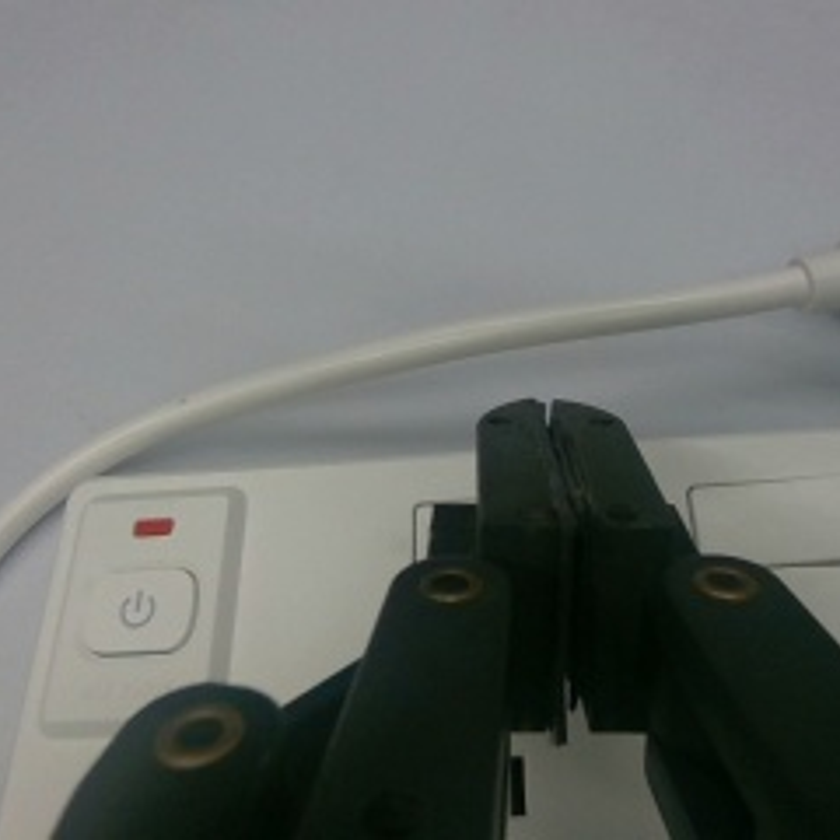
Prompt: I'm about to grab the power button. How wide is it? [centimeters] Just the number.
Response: 1.7

